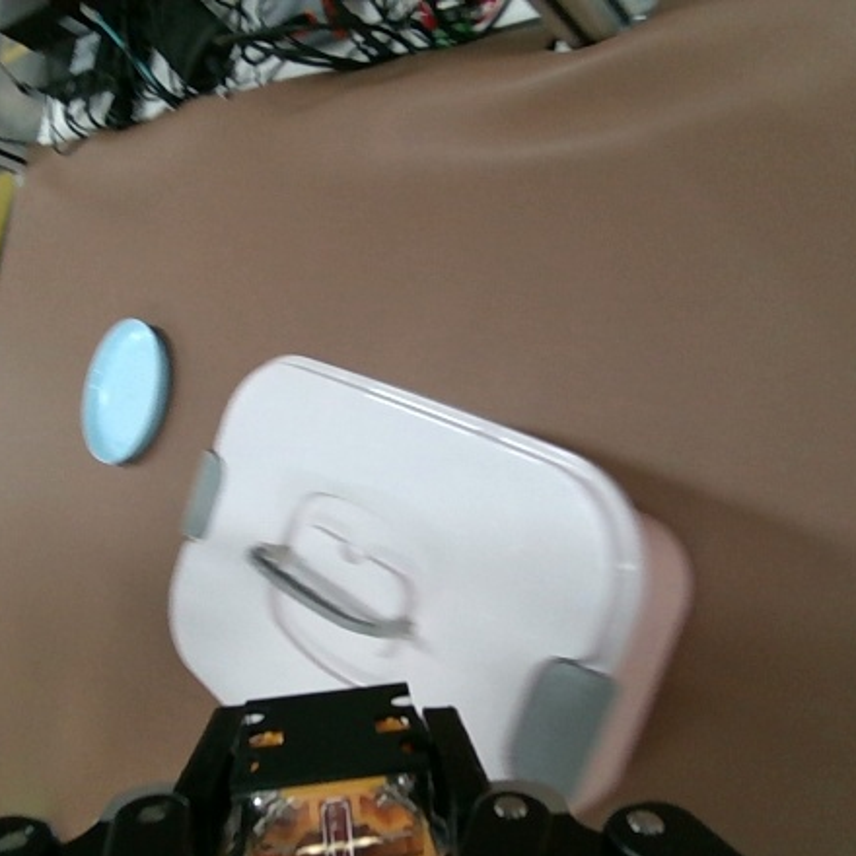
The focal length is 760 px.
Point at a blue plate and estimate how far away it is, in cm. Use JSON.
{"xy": [131, 370], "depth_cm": 95.7}
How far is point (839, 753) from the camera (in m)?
0.395
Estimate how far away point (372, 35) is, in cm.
73.1
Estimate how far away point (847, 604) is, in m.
0.402
